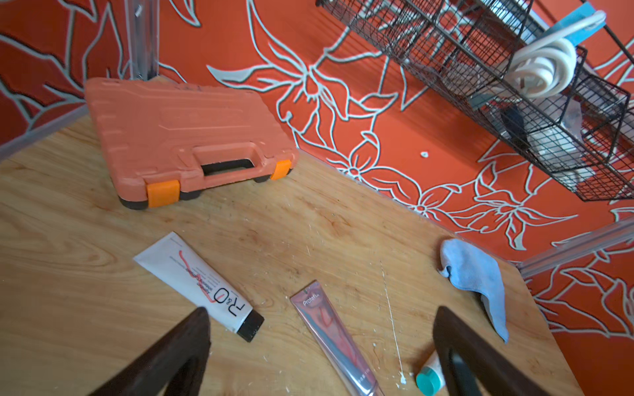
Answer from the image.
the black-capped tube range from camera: 0.26m
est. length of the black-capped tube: 0.16m
